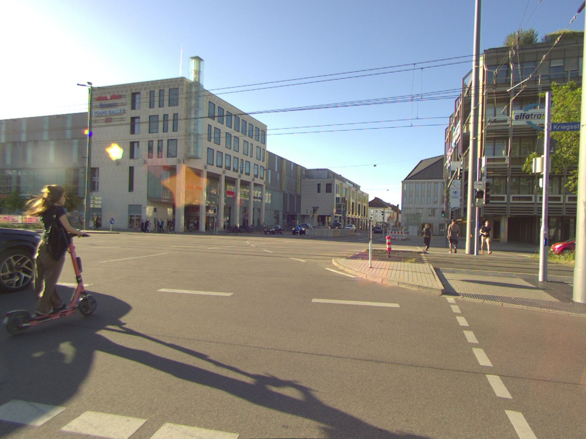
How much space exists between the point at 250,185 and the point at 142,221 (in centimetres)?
2685

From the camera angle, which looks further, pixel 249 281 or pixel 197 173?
pixel 197 173

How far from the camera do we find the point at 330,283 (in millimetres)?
7613

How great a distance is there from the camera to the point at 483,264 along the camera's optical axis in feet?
37.7

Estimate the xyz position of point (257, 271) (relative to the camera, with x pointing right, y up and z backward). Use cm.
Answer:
(-89, -124, -892)

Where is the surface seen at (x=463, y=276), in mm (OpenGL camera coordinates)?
(4179, -1339, -8844)

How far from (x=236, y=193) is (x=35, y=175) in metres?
33.0

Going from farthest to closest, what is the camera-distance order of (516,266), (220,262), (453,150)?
1. (453,150)
2. (516,266)
3. (220,262)

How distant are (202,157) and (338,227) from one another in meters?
23.3

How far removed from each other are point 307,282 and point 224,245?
9.62m

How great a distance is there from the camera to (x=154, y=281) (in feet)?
23.8

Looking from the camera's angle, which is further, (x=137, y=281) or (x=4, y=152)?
(x=4, y=152)

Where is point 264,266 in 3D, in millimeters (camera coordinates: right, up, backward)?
(-756, -1208, -9571)

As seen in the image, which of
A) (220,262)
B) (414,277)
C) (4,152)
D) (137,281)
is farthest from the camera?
(4,152)

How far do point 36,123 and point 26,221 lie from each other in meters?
69.7

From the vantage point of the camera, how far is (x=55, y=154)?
191 feet

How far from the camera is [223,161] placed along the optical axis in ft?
200

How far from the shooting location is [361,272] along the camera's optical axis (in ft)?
29.0

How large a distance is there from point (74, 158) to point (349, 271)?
60.5 metres

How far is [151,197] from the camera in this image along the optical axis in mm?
53746

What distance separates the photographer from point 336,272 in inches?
355

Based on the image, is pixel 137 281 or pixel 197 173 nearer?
pixel 137 281

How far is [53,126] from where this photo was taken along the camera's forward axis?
58.4 metres
